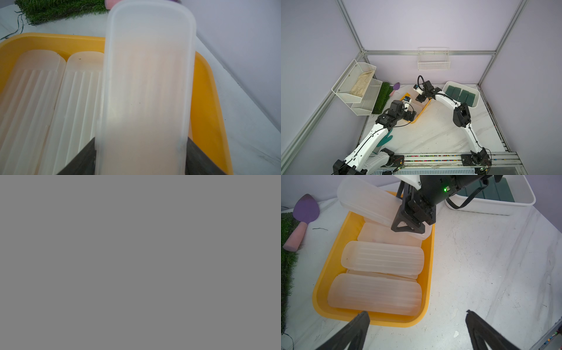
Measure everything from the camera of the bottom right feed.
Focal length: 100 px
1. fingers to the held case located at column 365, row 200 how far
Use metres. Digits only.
0.254
